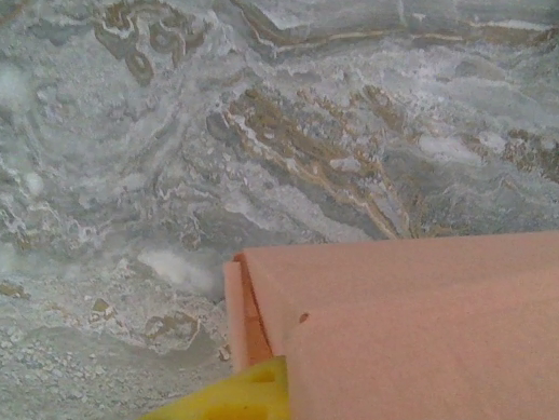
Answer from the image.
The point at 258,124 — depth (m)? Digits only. 0.212
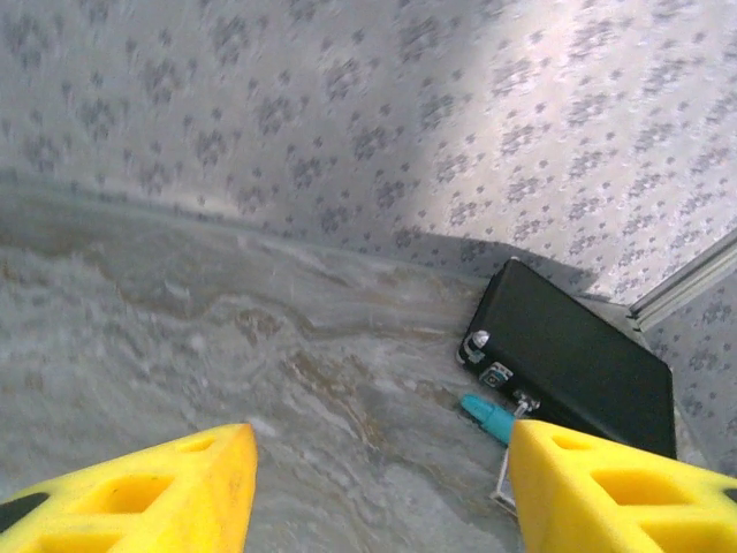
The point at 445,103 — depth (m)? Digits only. 0.516
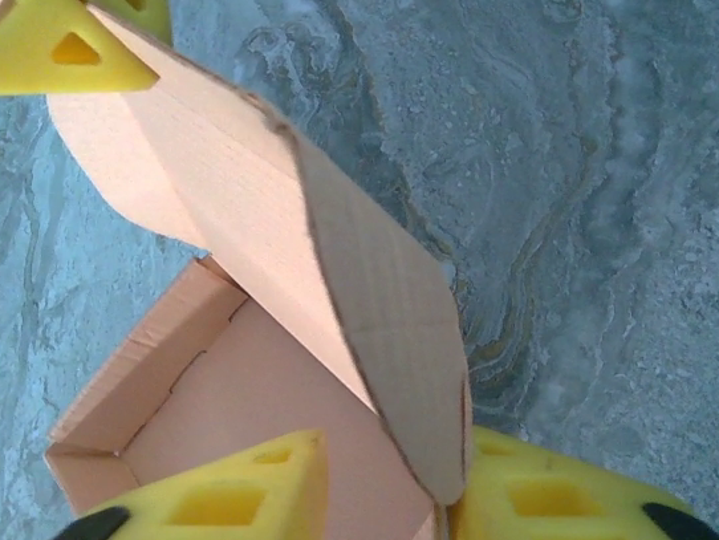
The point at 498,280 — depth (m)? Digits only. 0.222
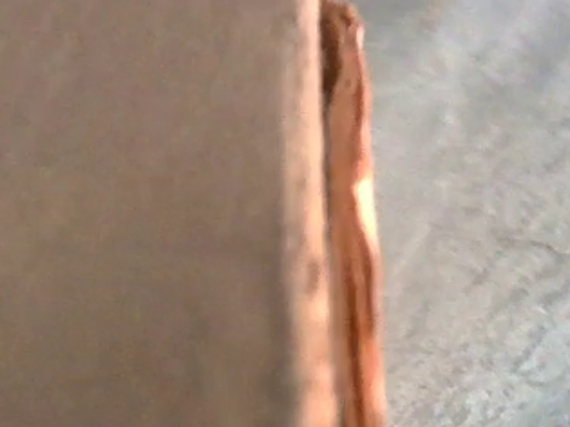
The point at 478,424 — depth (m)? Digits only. 0.135
